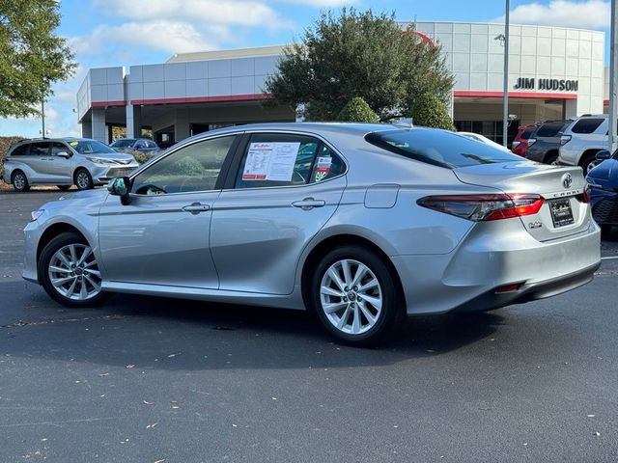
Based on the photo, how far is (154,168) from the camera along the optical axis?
6.25 m

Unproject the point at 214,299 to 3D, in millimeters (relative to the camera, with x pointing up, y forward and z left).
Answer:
(-559, 5770, 772)

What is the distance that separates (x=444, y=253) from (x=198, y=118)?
52896 millimetres

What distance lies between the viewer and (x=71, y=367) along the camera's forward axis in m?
4.92

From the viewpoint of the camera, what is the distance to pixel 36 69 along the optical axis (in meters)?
27.2

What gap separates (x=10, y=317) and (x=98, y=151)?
17310mm

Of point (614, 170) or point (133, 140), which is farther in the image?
point (133, 140)

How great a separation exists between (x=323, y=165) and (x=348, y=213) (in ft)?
1.70

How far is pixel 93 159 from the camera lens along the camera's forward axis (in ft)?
73.1

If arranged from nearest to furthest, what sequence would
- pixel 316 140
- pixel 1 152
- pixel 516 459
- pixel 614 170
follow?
pixel 516 459 → pixel 316 140 → pixel 614 170 → pixel 1 152

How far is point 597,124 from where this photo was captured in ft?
65.6

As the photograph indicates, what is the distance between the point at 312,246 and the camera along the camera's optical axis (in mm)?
5215

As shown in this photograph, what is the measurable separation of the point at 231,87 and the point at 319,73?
18.1 meters

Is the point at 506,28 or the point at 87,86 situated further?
the point at 87,86

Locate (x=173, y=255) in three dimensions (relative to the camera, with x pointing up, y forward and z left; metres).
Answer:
(-0.20, 5.91, 1.14)

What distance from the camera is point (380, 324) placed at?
5000mm

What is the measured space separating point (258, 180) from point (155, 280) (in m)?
1.33

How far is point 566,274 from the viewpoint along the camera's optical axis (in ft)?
16.4

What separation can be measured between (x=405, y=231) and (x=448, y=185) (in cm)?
43

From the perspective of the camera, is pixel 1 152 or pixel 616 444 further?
pixel 1 152

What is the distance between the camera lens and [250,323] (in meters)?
6.07

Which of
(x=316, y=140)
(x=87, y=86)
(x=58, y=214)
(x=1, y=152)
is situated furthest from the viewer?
(x=87, y=86)

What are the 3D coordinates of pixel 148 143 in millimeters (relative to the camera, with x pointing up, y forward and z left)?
(4433, 35281, 8067)
